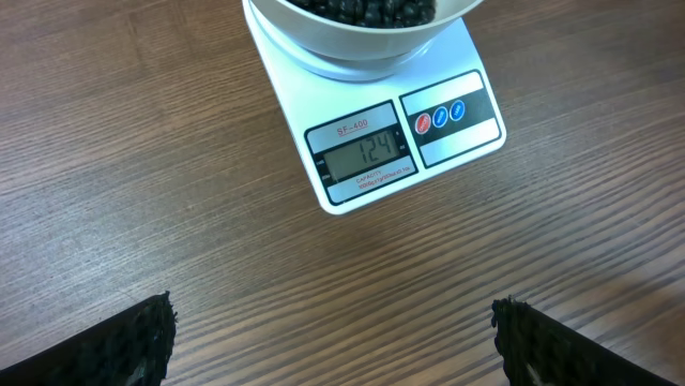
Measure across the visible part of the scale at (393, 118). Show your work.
Actual size ≈ 15.1 cm
Edge pixels: (283, 111), (470, 36)
Apparent size = √((470 - 283)² + (111 - 36)²) = 201 px
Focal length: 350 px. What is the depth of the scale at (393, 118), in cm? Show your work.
Depth = focal length · actual size / apparent size = 350 · 15.1 / 201 = 26.3 cm
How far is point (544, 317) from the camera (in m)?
0.081
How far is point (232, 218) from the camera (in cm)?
24.4
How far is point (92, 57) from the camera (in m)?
0.242
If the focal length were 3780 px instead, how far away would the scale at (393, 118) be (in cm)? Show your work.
Depth = focal length · actual size / apparent size = 3780 · 15.1 / 201 = 284.0 cm
